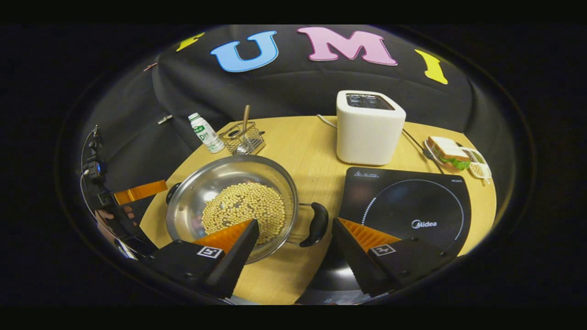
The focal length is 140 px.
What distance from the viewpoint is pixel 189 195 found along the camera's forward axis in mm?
240

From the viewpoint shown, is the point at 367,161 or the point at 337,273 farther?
the point at 367,161

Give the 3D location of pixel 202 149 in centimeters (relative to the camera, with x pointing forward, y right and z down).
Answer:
(56.8, -45.9, -15.3)

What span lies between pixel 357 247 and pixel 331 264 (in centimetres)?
10.1

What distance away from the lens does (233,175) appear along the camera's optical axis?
0.952ft

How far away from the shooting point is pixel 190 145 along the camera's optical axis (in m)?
0.89

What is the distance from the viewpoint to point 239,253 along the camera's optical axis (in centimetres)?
8.3

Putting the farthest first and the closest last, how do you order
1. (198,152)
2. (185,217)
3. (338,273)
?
(198,152)
(185,217)
(338,273)

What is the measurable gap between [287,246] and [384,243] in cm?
18.3

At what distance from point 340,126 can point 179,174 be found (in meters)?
0.76

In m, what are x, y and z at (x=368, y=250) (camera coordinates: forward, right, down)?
(0.070, 0.051, 0.058)

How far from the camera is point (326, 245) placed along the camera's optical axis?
20.0 cm

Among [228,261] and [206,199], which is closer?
[228,261]

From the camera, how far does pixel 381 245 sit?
6.9 cm

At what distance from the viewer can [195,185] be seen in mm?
256

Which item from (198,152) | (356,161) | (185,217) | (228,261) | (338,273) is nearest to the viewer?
(228,261)

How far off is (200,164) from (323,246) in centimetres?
57.8

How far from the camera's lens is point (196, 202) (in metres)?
0.25

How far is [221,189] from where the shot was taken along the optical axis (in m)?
0.28

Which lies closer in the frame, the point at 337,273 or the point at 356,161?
the point at 337,273

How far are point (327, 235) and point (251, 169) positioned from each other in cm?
20.7

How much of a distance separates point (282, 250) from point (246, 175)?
0.19 m

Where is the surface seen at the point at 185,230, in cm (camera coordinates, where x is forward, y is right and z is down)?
(18.5, -21.7, 12.5)
